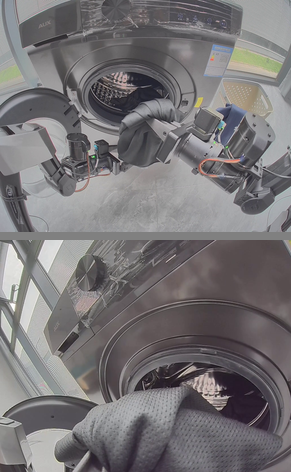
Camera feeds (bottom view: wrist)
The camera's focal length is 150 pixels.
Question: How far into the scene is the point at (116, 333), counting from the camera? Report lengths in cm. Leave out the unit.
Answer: 25.4

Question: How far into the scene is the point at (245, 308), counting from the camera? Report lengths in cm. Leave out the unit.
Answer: 15.4

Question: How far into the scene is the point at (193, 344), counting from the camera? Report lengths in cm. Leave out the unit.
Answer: 21.3

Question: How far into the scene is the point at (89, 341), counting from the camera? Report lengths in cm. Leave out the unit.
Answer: 29.2

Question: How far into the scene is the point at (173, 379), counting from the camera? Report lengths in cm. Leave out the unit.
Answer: 64.1

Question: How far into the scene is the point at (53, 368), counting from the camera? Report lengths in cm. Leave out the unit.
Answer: 212.1

